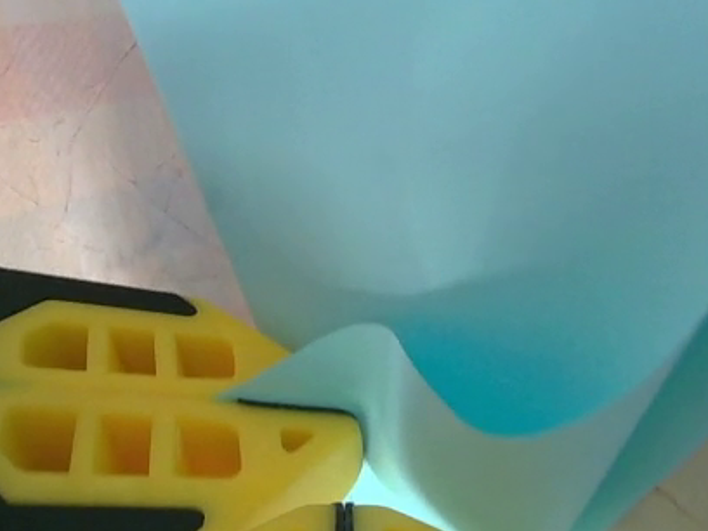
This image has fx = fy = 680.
Which object has the greater depth, the spot at (622,40) or the spot at (292,148)?
[A] the spot at (292,148)
[B] the spot at (622,40)
A
Give the depth of the spot at (340,51) relative to the camera.
[A] 10 cm
[B] 16 cm
A
how much further back is the spot at (311,290) compared to the spot at (540,498)
A rough figure will do.
3 cm
Which has the larger depth value, the spot at (77,144) or the spot at (257,452)?
[A] the spot at (257,452)
[B] the spot at (77,144)
B
In the actual world, the spot at (540,498) is how far from the spot at (257,452)?
[A] 6 cm
[B] 4 cm
[C] 10 cm
[D] 16 cm
B
what is distance between the spot at (311,290) and the spot at (77,144)
[A] 5 cm
[B] 10 cm
B
